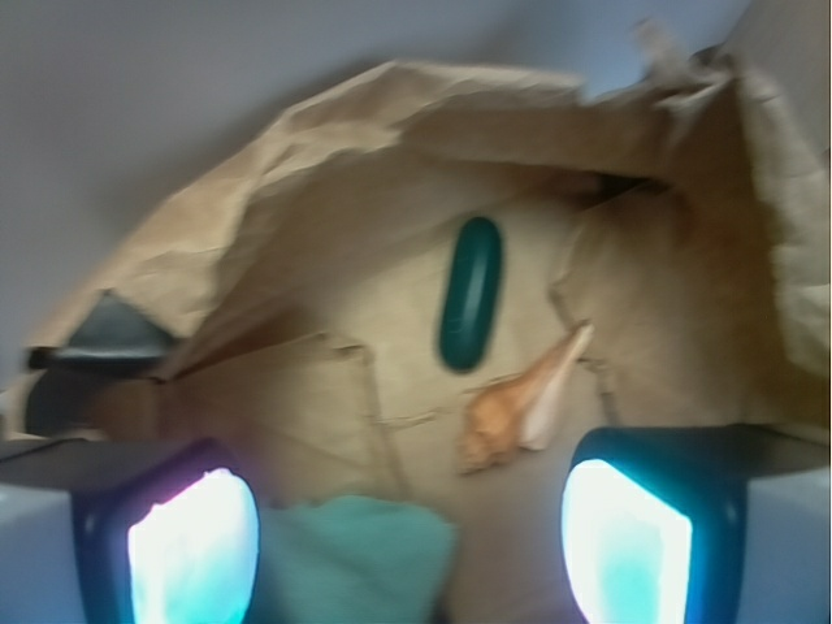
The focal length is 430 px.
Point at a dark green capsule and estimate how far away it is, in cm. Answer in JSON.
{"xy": [468, 293], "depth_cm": 19.3}
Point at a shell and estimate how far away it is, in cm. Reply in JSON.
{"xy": [520, 404], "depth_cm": 18.2}
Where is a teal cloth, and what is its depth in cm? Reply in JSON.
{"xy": [352, 560], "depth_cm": 16.4}
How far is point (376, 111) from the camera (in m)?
0.133
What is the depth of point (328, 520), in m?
0.175
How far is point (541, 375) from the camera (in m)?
0.189
